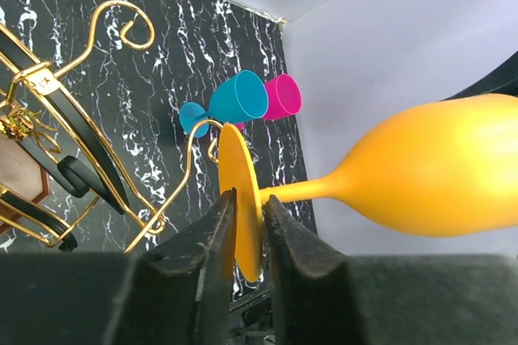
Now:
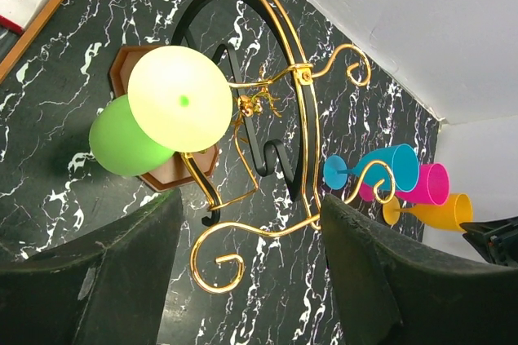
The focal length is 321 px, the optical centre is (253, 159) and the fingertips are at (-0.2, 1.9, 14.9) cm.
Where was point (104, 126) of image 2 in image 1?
out of view
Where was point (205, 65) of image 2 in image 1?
out of view
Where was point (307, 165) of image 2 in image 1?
[111, 180]
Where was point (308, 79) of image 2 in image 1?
[50, 84]
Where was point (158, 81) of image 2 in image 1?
out of view
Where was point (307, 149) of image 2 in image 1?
[100, 165]
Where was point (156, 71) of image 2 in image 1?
out of view
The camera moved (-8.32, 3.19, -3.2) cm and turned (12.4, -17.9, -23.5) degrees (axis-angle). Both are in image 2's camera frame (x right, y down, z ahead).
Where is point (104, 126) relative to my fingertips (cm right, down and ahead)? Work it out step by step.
Match in image 1: out of view, so can't triangulate
Estimated depth ~ 29.5 cm
Right of the camera ~ -13.9 cm
Down from the camera ~ -3.1 cm
From the fingertips = (right, down, depth) - fingertips = (-13.9, -3.1, 29.5) - (-0.2, 1.9, 14.9) = (-13.7, -5.0, 14.6) cm
Between the fingers? no
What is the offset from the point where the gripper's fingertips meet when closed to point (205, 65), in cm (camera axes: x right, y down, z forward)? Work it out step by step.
Match in image 1: out of view, so can't triangulate
Estimated depth ~ 23.1 cm
Right of the camera = (x - centre x) * depth / focal length = (205 - 253) * 23.1 / 321 = -3.5 cm
Down from the camera = (y - centre y) * depth / focal length = (65 - 159) * 23.1 / 321 = -6.8 cm
From the fingertips = (right, down, depth) - fingertips = (-3.5, -6.8, 23.1) - (-0.2, 1.9, 14.9) = (-3.3, -8.7, 8.2) cm
Between the fingers? no
